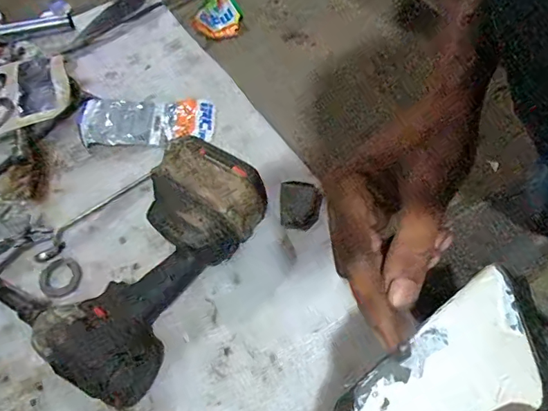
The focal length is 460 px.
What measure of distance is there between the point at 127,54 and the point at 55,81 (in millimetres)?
113

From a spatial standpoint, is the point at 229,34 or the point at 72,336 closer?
the point at 72,336

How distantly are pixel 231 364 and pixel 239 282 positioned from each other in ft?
0.279

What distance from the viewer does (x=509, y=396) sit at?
21.3cm

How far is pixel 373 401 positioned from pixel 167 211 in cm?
30.6

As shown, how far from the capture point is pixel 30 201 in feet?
1.938

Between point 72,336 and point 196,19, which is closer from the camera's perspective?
point 72,336

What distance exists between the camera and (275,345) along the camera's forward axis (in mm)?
459

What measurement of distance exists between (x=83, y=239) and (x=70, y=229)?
1.9cm

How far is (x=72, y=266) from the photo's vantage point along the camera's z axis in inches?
21.17

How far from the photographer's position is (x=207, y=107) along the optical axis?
64.0 cm

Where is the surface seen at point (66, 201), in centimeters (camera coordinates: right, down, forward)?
(-25.3, -0.5, 57.8)

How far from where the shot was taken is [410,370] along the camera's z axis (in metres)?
0.230

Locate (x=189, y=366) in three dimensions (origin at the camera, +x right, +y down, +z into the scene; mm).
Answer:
(-84, 163, 470)

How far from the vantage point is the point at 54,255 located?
0.545 meters

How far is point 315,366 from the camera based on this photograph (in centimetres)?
44.2

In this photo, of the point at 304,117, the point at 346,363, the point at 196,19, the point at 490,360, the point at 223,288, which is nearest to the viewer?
the point at 490,360

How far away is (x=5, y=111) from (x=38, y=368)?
0.355m

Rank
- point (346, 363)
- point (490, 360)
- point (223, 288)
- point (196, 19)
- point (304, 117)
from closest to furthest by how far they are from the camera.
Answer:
point (490, 360) < point (346, 363) < point (223, 288) < point (304, 117) < point (196, 19)

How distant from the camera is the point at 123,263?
538mm

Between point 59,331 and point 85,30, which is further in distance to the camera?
point 85,30

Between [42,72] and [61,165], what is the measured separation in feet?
0.499

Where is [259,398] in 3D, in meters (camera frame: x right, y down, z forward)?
(-0.013, 0.184, 0.440)
